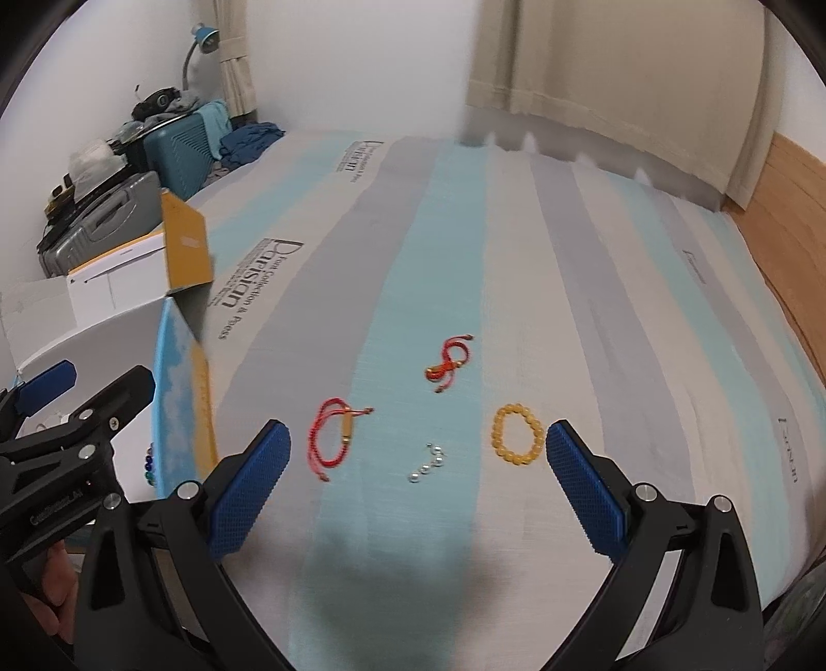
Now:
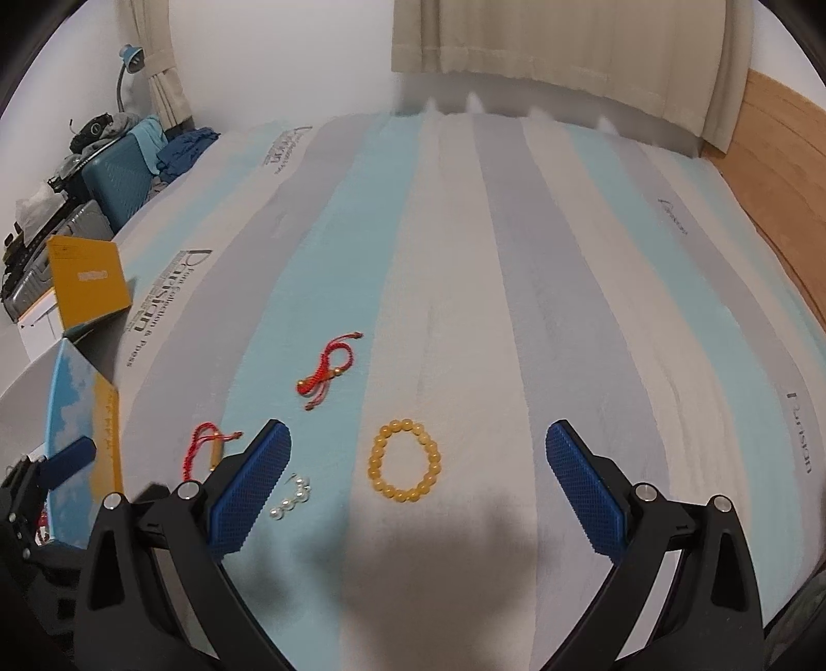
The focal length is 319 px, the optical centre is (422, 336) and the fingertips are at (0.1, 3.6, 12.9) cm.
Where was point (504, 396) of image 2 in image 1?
[581, 394]
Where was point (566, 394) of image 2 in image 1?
[621, 398]
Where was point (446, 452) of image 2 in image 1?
[546, 430]
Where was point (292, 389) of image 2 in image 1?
[421, 375]
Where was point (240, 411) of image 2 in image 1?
[370, 390]
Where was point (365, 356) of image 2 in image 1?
[477, 354]
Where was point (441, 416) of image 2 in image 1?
[539, 404]
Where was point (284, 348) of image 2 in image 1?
[405, 340]
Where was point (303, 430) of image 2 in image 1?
[434, 408]
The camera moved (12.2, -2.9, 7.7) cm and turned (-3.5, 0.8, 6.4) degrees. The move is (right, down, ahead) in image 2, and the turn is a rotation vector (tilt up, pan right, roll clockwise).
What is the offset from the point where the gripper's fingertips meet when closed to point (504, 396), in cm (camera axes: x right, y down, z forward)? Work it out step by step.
Match in image 1: (581, 394)
Lens distortion: too large to triangulate
Depth ≈ 28.4 cm
Right of the camera ≈ 7.5 cm
Down from the camera ≈ 5.6 cm
Offset = (right, down, depth) - fingertips = (7.5, 5.6, 28.4) - (0.1, 3.6, 12.9) = (7.4, 2.0, 15.5) cm
Between the fingers? no
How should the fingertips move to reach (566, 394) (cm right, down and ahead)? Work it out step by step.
Match in image 1: (621, 398)
Lens distortion: too large to triangulate
Depth ≈ 28.3 cm
Right of the camera ≈ 13.9 cm
Down from the camera ≈ 5.6 cm
Offset = (right, down, depth) - fingertips = (13.9, 5.6, 28.3) - (0.1, 3.6, 12.9) = (13.8, 2.0, 15.4) cm
Between the fingers? no
